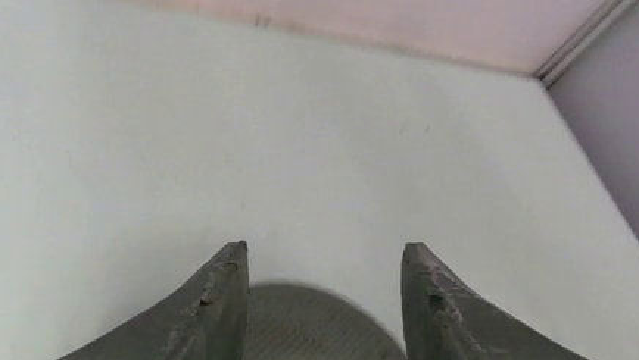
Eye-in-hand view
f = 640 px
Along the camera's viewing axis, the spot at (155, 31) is six hundred thirty-six millimetres out.
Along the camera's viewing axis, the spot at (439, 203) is six hundred eighty-seven millimetres out.
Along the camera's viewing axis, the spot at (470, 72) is nine hundred two millimetres out.
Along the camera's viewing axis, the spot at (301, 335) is four hundred twenty-two millimetres out.
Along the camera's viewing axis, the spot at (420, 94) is eight hundred one millimetres out.
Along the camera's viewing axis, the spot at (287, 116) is six hundred fifty-four millimetres out.
